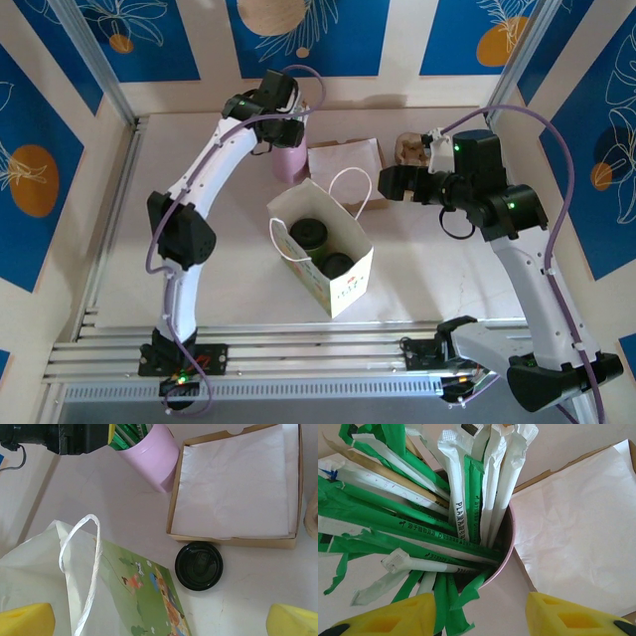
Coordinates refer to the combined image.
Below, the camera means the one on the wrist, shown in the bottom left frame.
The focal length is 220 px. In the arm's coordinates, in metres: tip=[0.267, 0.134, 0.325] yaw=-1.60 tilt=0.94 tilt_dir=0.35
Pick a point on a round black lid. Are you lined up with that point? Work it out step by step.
Round black lid: at (199, 565)
Going straight down, the gripper lands at: (248, 623)
Gap right in the picture ≈ -0.072 m
Gap up in the picture ≈ 0.100 m
Picture right, in the arm's axes = (cos(yaw), sin(yaw)) = (cos(-1.60), sin(-1.60)) = (-0.029, -1.000)
Picture up, in the arm's axes = (-sin(yaw), cos(yaw)) = (1.000, -0.029)
Move = gap right · picture right + gap up · picture up = -0.072 · (-0.029, -1.000) + 0.100 · (1.000, -0.029) = (0.102, 0.069) m
New position = tip + move = (0.267, 0.134) + (0.102, 0.069) = (0.369, 0.203) m
Length of the move = √(0.102² + 0.069²) = 0.123 m
Lined up (within 0.02 m)? 0.123 ≥ 0.02, so no
